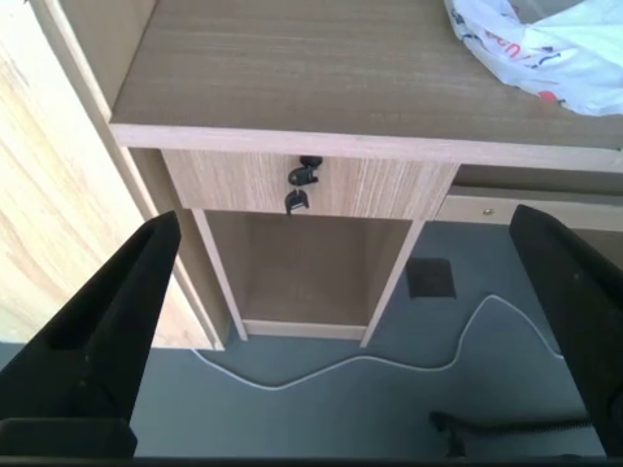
From this vantage point, how far off is the white plastic shopping bag at x=575, y=52? Answer in millimetres.
The depth is 357 mm.
Find the depth of the point at x=556, y=361. Answer in millimetres.
Close to 1038 mm.
How far away does the point at x=366, y=201 sit from the point where this was shot? Answer in millimetres.
Its depth is about 491 mm.
Give the depth of the point at x=392, y=241 relative to the camera. Answer in millimetres.
That's 683 mm.
i need the depth for the key at x=303, y=182
Answer in millimetres.
I'd say 438 mm.
The point at x=292, y=82 is how far from the camera? Answer in millimetres.
Depth: 390 mm.
Estimate how far from the lens the point at x=447, y=341 is. Answer in millimetres.
The point at x=447, y=341 sits about 1044 mm away.
